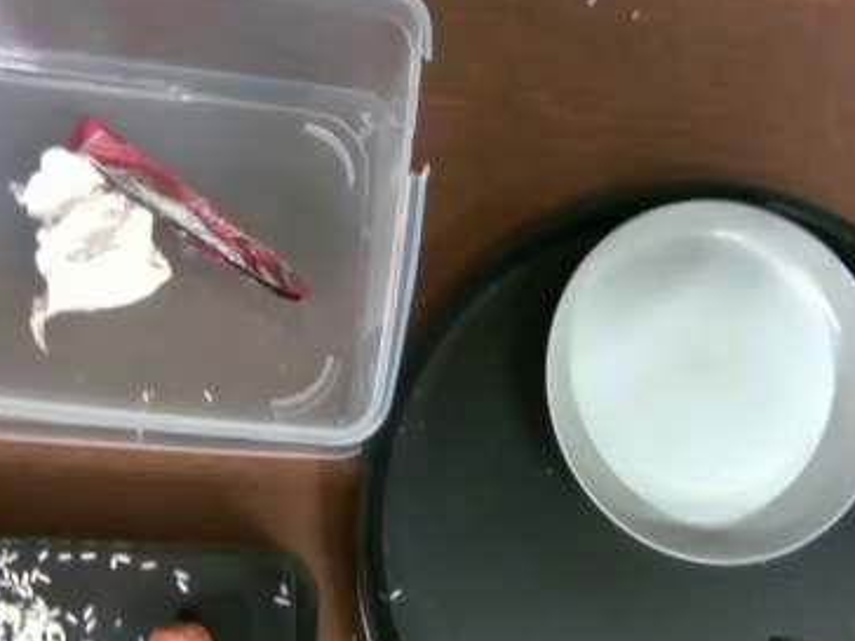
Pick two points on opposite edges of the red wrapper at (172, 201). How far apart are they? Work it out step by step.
Actual size ≈ 13.1 cm
Edges: (76, 132), (304, 297)
Size in the image = √((304 - 76)² + (297 - 132)²) = 281 px
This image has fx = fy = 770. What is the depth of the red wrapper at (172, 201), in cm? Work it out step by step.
Depth = focal length × actual size / size in the image = 770 × 13.1 / 281 = 35.9 cm
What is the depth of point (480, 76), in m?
0.41
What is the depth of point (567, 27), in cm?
42.4
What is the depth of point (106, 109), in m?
0.38
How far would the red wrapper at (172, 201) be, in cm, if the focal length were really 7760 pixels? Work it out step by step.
Depth = focal length × actual size / size in the image = 7760 × 13.1 / 281 = 361.8 cm
